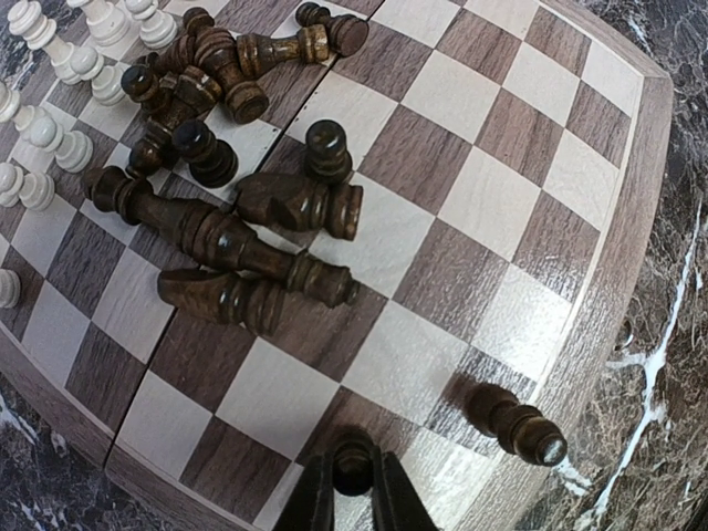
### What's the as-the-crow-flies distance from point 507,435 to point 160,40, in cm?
18.4 cm or so.

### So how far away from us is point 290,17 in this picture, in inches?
About 5.1 in.

